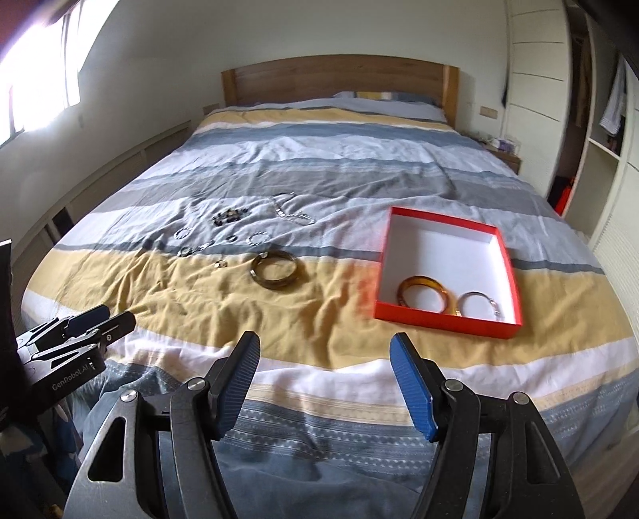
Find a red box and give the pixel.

(447, 319)

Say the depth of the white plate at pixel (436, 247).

Not found

